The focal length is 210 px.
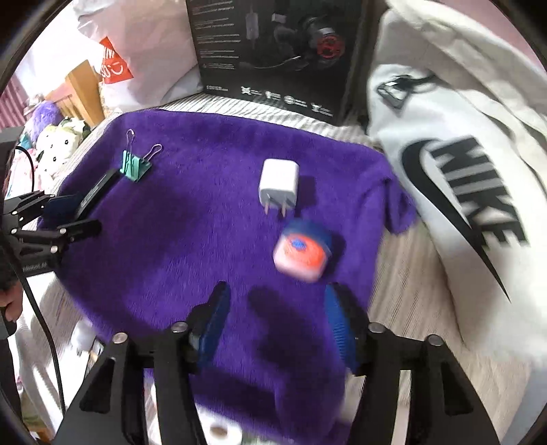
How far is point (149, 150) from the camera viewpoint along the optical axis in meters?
0.200

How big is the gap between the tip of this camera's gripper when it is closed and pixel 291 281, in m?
0.016

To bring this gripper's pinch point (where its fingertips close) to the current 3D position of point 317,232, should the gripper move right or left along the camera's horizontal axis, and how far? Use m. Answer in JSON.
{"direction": "right", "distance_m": 0.025}

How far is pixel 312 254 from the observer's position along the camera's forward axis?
13.1 cm

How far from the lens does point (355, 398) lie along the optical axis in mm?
108

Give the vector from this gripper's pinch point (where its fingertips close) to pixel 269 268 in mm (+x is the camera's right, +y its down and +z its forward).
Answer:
(-7, -11, 17)

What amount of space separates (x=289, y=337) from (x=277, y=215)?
91 millimetres

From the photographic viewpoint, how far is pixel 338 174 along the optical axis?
162 mm

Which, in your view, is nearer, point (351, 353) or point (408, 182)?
point (351, 353)

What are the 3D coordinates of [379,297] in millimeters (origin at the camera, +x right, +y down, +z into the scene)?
(77, 49, 142)

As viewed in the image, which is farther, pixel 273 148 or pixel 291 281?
pixel 273 148

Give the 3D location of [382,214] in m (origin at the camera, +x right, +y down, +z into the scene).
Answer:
(0.071, -0.013, 0.131)

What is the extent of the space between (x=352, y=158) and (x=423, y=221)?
0.096m

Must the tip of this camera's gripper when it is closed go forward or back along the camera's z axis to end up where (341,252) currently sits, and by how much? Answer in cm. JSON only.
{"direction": "forward", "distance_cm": 2.0}

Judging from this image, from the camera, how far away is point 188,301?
0.446ft

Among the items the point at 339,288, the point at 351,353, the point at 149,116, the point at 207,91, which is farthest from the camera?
the point at 207,91

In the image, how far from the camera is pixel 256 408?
10.2 cm

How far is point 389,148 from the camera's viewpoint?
6.47 inches

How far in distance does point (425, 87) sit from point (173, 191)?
246 mm

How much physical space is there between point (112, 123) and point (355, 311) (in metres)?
0.339

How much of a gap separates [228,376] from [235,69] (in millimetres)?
317

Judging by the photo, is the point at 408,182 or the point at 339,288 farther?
the point at 408,182

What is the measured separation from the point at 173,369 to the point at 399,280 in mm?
164

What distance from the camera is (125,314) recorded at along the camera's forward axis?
0.128m

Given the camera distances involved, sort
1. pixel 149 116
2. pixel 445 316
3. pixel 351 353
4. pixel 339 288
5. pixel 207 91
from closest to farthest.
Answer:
pixel 351 353 → pixel 339 288 → pixel 445 316 → pixel 149 116 → pixel 207 91

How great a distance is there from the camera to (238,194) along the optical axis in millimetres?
173

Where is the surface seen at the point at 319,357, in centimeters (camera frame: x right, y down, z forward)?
(2.7, 8.2, 11.9)
